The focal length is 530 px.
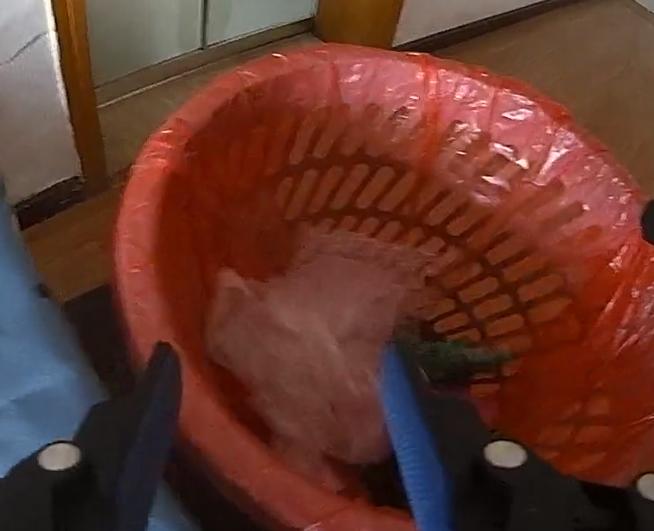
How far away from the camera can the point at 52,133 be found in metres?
0.928

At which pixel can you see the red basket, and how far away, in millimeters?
(588, 182), 290 millimeters

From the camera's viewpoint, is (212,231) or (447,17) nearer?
(212,231)

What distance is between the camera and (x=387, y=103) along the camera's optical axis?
31.5cm

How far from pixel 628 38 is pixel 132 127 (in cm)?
271.3

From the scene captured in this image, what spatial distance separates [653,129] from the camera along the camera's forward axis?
73.99 inches

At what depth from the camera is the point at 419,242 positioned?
0.401 m

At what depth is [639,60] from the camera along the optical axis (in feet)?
7.587

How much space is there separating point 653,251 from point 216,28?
1453 millimetres

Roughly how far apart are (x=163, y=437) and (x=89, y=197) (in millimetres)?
1156

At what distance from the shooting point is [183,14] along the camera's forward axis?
4.273 ft

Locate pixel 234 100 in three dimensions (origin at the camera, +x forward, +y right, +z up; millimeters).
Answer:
(256, -46, 84)

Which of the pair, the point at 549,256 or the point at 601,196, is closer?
the point at 601,196

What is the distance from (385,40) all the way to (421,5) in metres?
0.186

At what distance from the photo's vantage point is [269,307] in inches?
13.88

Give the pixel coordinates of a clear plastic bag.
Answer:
(321, 329)

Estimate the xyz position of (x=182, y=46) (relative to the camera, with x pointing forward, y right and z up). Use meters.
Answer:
(1.382, -0.408, 0.628)

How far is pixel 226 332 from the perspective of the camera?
1.087 feet

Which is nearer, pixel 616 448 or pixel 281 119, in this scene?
pixel 616 448
